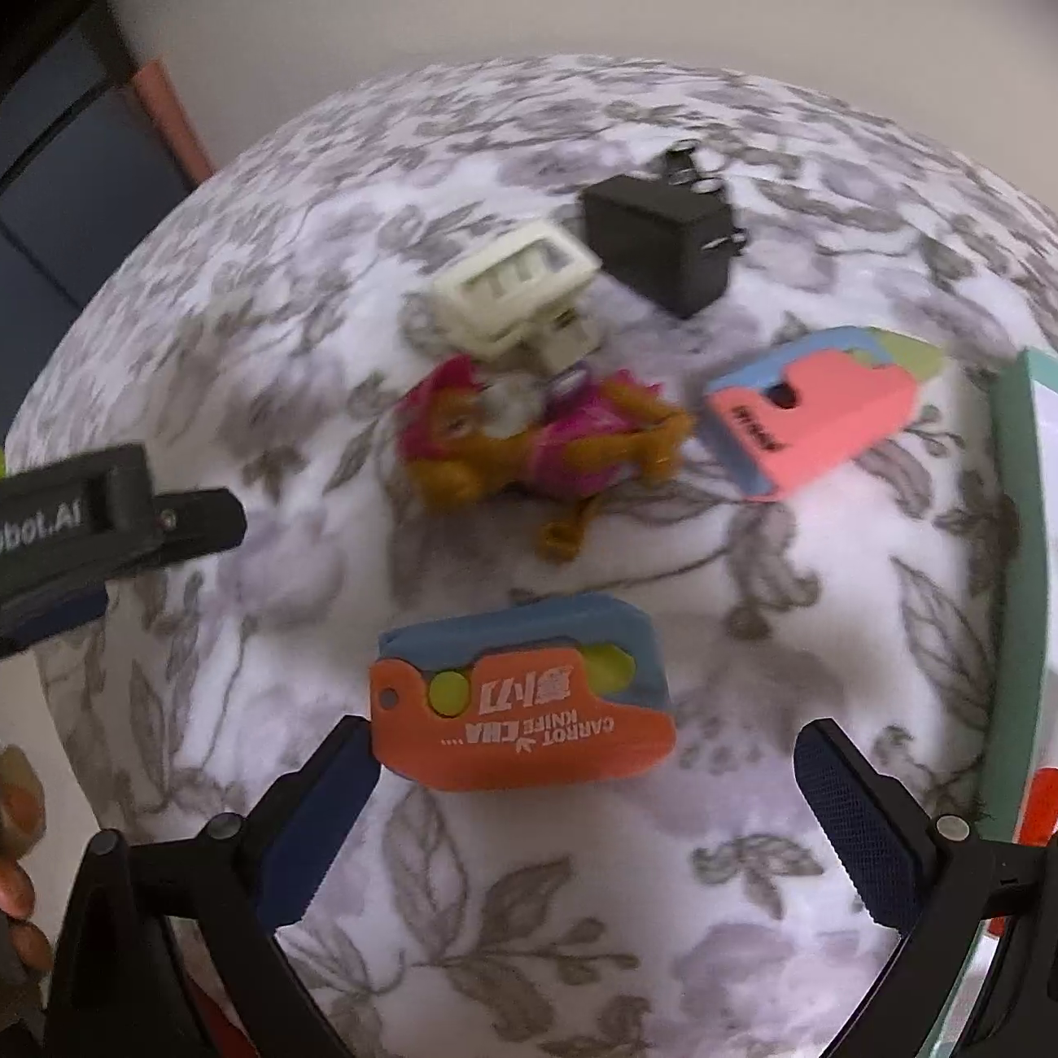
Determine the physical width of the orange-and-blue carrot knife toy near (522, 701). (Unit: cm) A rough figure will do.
4 centimeters

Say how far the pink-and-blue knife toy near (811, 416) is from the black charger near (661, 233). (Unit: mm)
75 millimeters

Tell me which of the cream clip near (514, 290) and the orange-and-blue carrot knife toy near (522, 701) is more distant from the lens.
the cream clip

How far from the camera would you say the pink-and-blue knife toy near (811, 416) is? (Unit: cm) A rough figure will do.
12 centimeters

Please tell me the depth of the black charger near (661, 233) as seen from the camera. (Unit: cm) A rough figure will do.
13 centimeters

